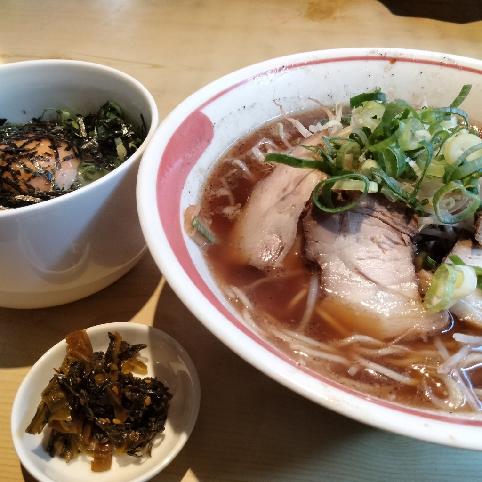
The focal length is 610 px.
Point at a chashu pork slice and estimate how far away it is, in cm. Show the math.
Pixel: (370, 269)
Endpoints: (340, 213), (405, 335)
Apparent size = √((405 − 340)² + (335 − 213)²) = 138 px
Real size ≈ 6.0 cm
Distance = focal length × real size ÷ apparent size = 610 × 6.0 ÷ 138 = 26.5 cm
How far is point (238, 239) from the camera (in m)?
0.285
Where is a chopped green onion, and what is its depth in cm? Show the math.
Pixel: (330, 186)
Endpoints: (313, 201), (369, 181)
Apparent size = √((369 − 313)² + (201 − 181)²) = 59 px
Real size ≈ 2.5 cm
Distance = focal length × real size ÷ apparent size = 610 × 2.5 ÷ 59 = 25.8 cm
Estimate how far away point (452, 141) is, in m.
0.264
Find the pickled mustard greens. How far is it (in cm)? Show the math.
Pixel: (100, 404)
Endpoints: (45, 448), (145, 370)
Apparent size = √((145 − 45)² + (448 − 370)²) = 127 px
Real size ≈ 5.0 cm
Distance = focal length × real size ÷ apparent size = 610 × 5.0 ÷ 127 = 24.0 cm
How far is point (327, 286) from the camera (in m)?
0.269
